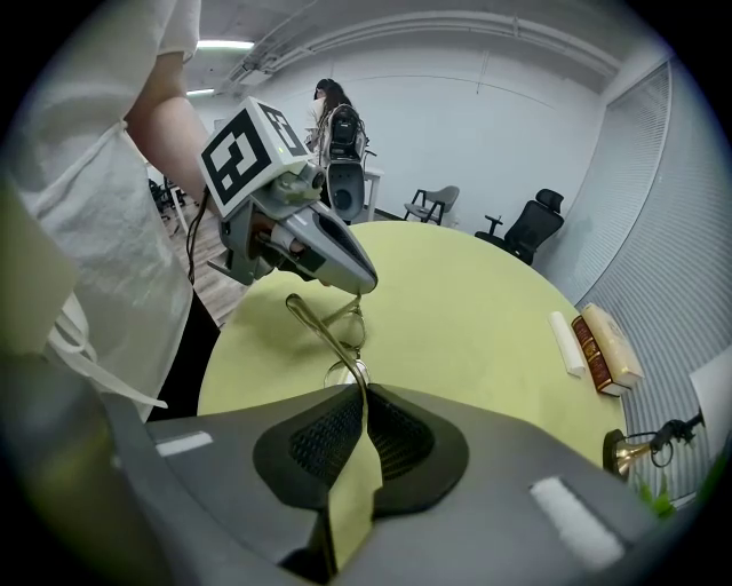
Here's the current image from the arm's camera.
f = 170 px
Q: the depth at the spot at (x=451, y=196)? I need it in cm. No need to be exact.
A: 161 centimetres
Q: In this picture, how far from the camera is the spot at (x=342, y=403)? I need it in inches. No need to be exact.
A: 3 inches
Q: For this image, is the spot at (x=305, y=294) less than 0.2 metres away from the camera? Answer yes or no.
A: no
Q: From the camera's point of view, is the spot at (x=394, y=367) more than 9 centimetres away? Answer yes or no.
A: yes
